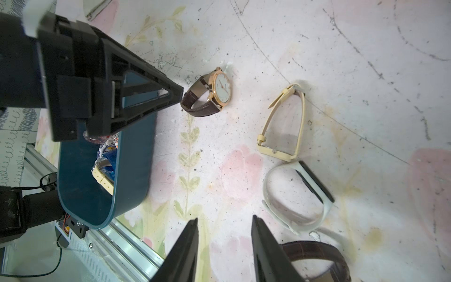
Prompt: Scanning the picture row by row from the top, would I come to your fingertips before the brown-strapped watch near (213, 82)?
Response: no

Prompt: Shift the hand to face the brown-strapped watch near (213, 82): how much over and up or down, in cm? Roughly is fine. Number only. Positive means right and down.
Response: (-1, -6)

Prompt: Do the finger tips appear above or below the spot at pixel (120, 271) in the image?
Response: above

